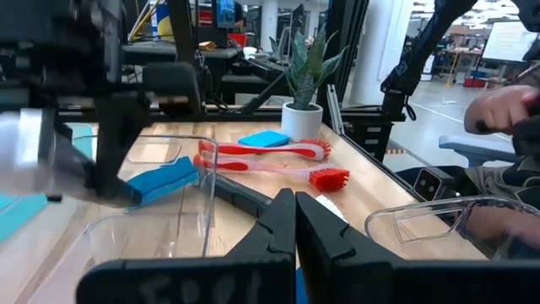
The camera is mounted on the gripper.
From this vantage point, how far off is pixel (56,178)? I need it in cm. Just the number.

17.5

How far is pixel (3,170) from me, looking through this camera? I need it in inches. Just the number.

6.1

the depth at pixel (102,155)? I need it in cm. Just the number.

21.0

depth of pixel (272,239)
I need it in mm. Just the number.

67

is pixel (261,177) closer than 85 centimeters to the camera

yep

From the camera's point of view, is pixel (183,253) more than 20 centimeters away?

yep

